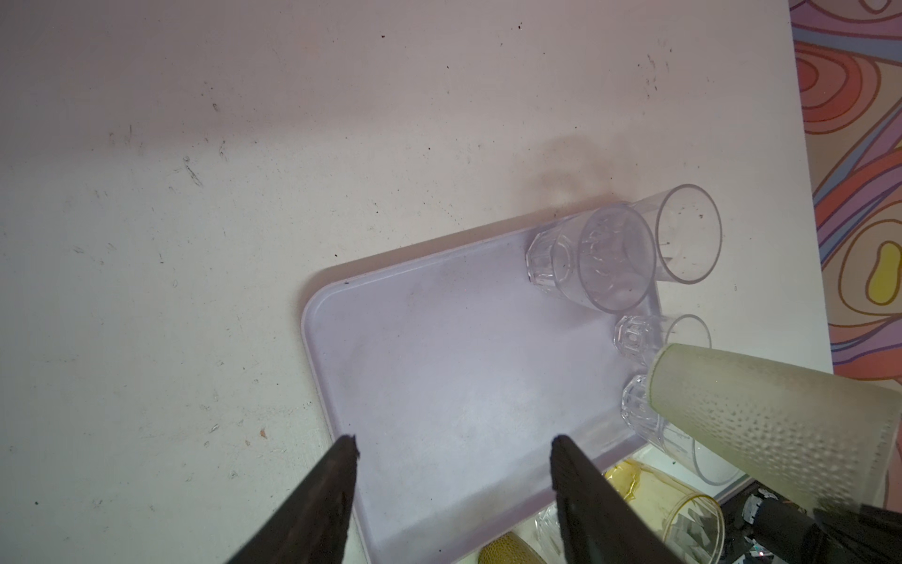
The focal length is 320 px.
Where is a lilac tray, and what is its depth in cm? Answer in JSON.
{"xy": [462, 367], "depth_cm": 30.9}
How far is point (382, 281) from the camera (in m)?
0.283
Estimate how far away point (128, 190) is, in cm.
22.7
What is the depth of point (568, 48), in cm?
34.7
